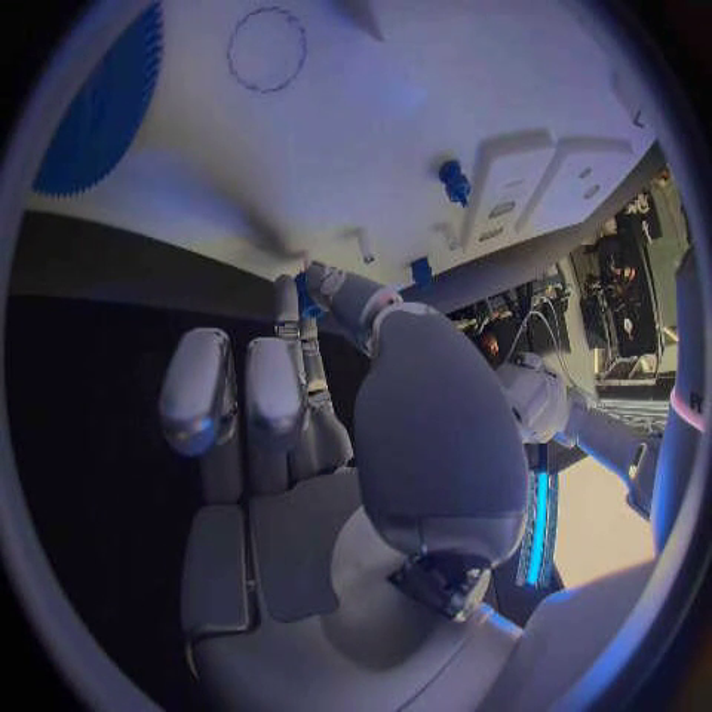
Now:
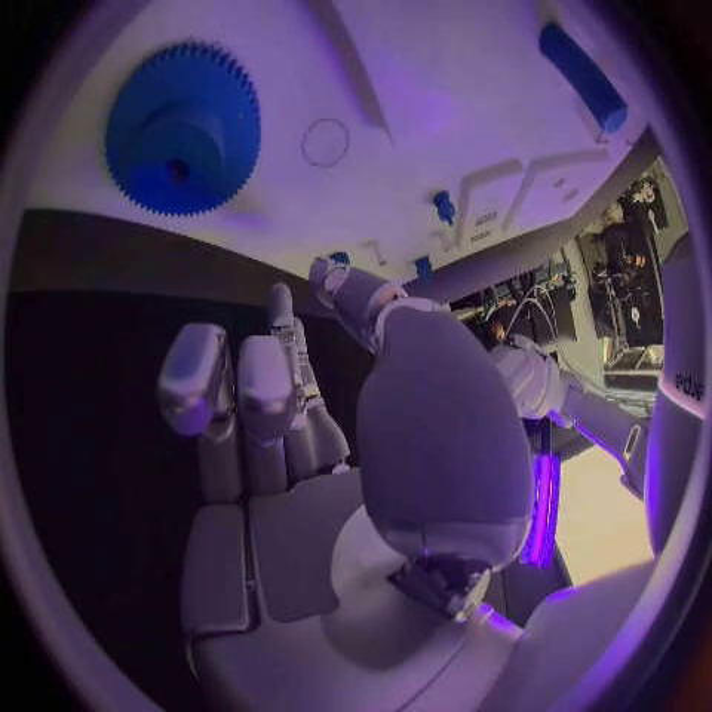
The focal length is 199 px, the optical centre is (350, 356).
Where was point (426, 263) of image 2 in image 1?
[425, 265]
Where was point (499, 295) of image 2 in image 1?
[493, 307]
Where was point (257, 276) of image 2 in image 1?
[207, 276]
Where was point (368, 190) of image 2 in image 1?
[347, 142]
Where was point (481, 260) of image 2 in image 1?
[485, 266]
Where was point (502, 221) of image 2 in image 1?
[518, 216]
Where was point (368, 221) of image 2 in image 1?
[350, 197]
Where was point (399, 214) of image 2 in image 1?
[394, 189]
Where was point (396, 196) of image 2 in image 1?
[390, 158]
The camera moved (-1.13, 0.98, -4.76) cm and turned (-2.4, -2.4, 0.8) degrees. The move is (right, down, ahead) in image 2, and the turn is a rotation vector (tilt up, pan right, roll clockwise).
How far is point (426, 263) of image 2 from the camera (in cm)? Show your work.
In image 1: (425, 265)
Lens distortion: too large to triangulate
Depth ≈ 22.3 cm
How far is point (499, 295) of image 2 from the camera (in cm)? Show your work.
In image 1: (493, 307)
Lens distortion: too large to triangulate
Depth ≈ 111.1 cm
